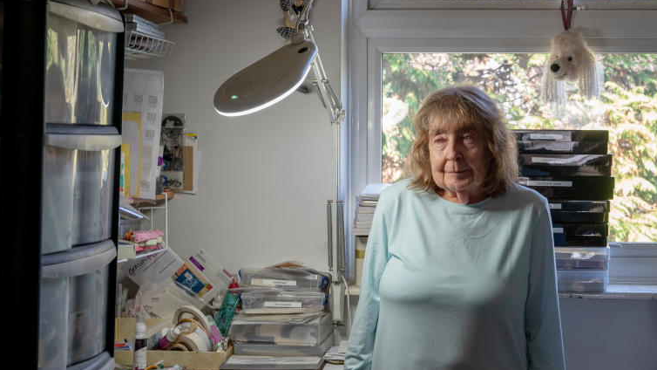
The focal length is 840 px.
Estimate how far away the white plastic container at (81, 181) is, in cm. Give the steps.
Edges: (69, 125), (66, 250)
Physical size ≈ 21.5 cm
Apparent size = √((69 - 66)² + (250 - 125)²) = 125 px
Distance from the camera = focal length · physical size / apparent size = 840 · 21.5 / 125 = 144.5 cm
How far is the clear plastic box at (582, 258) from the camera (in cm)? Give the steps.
Edges: (555, 258), (609, 258)
Physical size ≈ 16.1 cm
Apparent size = 609 - 555 = 54 px
Distance from the camera = focal length · physical size / apparent size = 840 · 16.1 / 54 = 250.4 cm
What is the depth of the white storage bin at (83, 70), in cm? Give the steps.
Edges: (86, 6), (77, 124)
Physical size ≈ 20.4 cm
Apparent size = √((86 - 77)² + (124 - 6)²) = 118 px
Distance from the camera = focal length · physical size / apparent size = 840 · 20.4 / 118 = 145.2 cm
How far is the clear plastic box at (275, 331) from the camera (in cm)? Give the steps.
Edges: (230, 327), (332, 329)
Physical size ≈ 29.7 cm
Apparent size = √((332 - 230)² + (329 - 327)²) = 102 px
Distance from the camera = focal length · physical size / apparent size = 840 · 29.7 / 102 = 244.6 cm
